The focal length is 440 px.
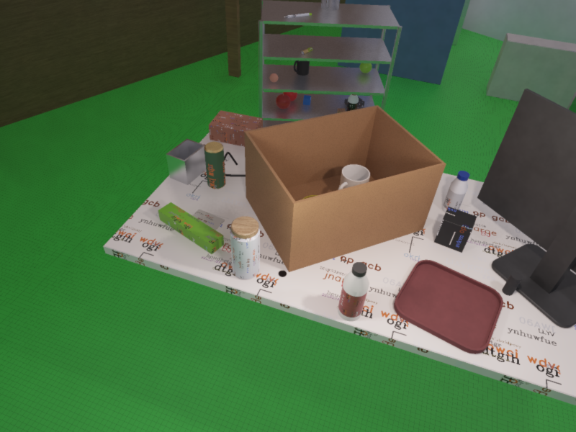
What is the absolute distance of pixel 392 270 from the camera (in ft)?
3.581

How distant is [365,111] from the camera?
1.240 meters

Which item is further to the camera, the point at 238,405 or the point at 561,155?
the point at 238,405

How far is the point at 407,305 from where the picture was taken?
1011 mm

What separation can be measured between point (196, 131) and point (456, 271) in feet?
6.770

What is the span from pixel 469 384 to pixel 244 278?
1.057 meters

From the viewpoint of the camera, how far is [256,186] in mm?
1143

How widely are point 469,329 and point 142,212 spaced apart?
2.847 ft

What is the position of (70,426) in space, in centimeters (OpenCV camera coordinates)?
(-70.6, 68.5, 143.9)

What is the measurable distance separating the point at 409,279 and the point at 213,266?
0.472 metres

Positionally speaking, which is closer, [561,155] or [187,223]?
[561,155]

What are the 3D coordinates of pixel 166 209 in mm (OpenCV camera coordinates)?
(-319, -16, 1163)

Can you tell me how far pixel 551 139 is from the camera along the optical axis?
95.2 centimetres

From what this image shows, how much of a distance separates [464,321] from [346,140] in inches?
23.05

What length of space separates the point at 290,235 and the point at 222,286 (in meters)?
0.207

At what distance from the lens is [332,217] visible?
1.006m

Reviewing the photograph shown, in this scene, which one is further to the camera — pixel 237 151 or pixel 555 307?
pixel 237 151

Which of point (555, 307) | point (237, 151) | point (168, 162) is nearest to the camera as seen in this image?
point (555, 307)

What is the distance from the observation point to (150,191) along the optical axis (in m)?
2.323

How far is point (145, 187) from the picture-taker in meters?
2.343

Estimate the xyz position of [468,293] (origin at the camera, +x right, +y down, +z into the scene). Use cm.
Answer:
(42.6, 18.3, 104.5)

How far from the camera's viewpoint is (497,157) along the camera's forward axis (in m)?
1.086

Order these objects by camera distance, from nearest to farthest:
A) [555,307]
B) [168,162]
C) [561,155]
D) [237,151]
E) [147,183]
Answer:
[561,155]
[555,307]
[168,162]
[237,151]
[147,183]
